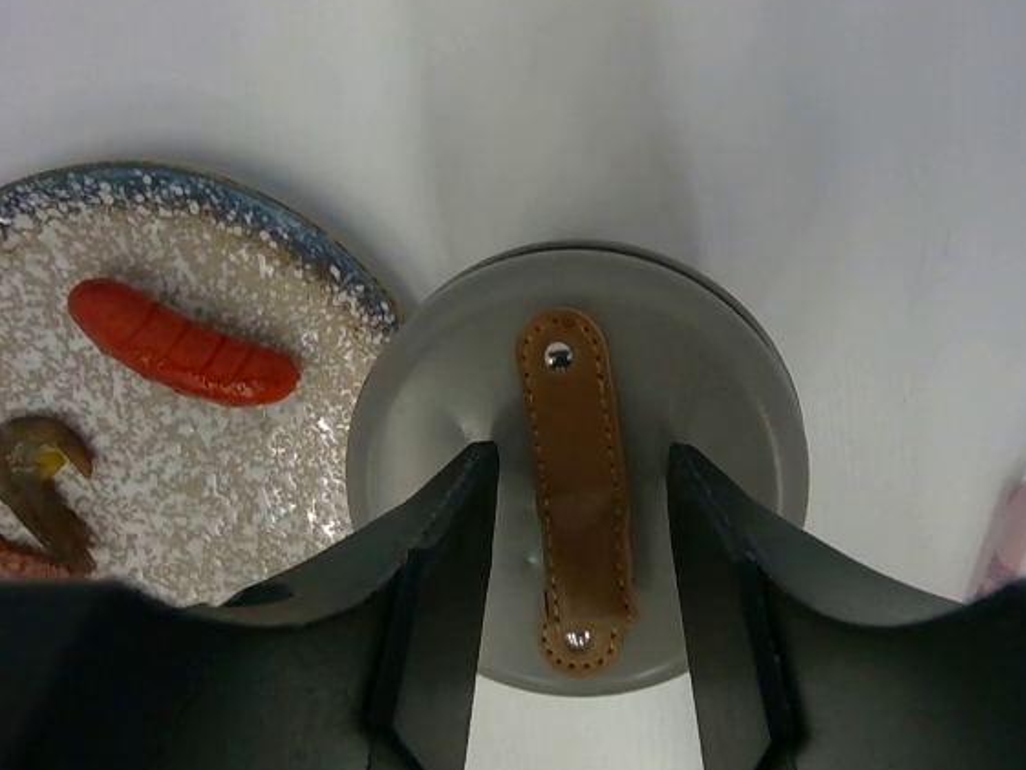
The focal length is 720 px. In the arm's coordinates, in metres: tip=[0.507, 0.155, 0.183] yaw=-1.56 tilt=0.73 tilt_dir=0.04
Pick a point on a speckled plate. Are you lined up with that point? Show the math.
Speckled plate: at (205, 496)
Going straight down, the gripper lands at: (580, 457)
Gap right in the picture ≈ -0.178 m
Gap up in the picture ≈ -0.061 m
Picture right, in the arm's axes = (cos(yaw), sin(yaw)) = (cos(-1.56), sin(-1.56)) = (0.011, -1.000)
Picture up, in the arm's axes = (-sin(yaw), cos(yaw)) = (1.000, 0.011)
Move = gap right × picture right + gap up × picture up = -0.178 × (0.011, -1.000) + (-0.061) × (1.000, 0.011) = (-0.063, 0.177) m
Goal = tip + move = (0.507, 0.155) + (-0.063, 0.177) = (0.444, 0.332) m
Distance to move = √((-0.063)² + 0.177²) = 0.188 m
Lined up (within 0.02 m)? 0.188 ≥ 0.02, so no
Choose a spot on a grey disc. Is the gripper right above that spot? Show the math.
Grey disc: at (701, 377)
Going straight down, the gripper lands at: (580, 457)
Gap right in the picture ≈ 0.025 m
Gap up in the picture ≈ 0.016 m
Picture right, in the arm's axes = (cos(yaw), sin(yaw)) = (cos(-1.56), sin(-1.56)) = (0.011, -1.000)
Picture up, in the arm's axes = (-sin(yaw), cos(yaw)) = (1.000, 0.011)
Move = gap right × picture right + gap up × picture up = 0.025 × (0.011, -1.000) + 0.016 × (1.000, 0.011) = (0.016, -0.025) m
Goal = tip + move = (0.507, 0.155) + (0.016, -0.025) = (0.523, 0.130) m
Distance to move = √(0.016² + (-0.025)²) = 0.030 m
Lined up (within 0.02 m)? 0.030 ≥ 0.02, so no
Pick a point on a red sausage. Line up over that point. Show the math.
Red sausage: at (222, 368)
Going straight down, the gripper lands at: (580, 457)
Gap right in the picture ≈ -0.150 m
Gap up in the picture ≈ 0.002 m
Picture right, in the arm's axes = (cos(yaw), sin(yaw)) = (cos(-1.56), sin(-1.56)) = (0.011, -1.000)
Picture up, in the arm's axes = (-sin(yaw), cos(yaw)) = (1.000, 0.011)
Move = gap right × picture right + gap up × picture up = -0.150 × (0.011, -1.000) + 0.002 × (1.000, 0.011) = (0.000, 0.150) m
Goal = tip + move = (0.507, 0.155) + (0.000, 0.150) = (0.507, 0.305) m
Distance to move = √(0.000² + 0.150²) = 0.150 m
Lined up before the move (within 0.02 m)? 0.150 ≥ 0.02, so no
